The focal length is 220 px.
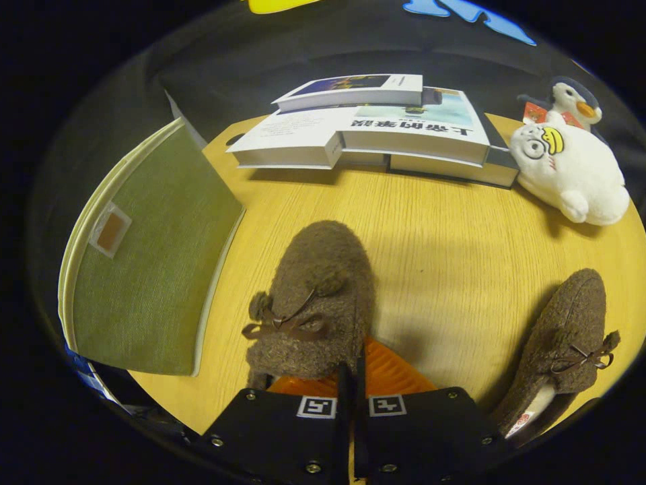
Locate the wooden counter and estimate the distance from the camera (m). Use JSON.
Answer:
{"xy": [454, 256], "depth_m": 0.183}

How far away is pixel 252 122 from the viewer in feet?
1.815

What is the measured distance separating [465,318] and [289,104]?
411mm

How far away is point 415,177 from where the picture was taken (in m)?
0.246

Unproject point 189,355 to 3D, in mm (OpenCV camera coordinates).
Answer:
(-157, 139, 183)

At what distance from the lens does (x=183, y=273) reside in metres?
0.195

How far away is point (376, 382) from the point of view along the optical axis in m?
0.079

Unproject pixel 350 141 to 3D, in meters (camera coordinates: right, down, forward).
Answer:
(0.028, -0.134, 0.230)

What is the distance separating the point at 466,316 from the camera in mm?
151

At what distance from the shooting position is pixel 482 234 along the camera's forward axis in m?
0.184

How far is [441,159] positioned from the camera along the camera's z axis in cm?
19.9

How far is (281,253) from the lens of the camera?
0.241 m

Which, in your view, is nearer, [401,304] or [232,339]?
[401,304]

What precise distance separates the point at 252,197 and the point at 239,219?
0.154ft

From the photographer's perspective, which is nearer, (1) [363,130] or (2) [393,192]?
(1) [363,130]

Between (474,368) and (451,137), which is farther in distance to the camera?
(451,137)

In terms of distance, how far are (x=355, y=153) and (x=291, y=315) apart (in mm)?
228

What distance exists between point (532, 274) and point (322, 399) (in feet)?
0.742
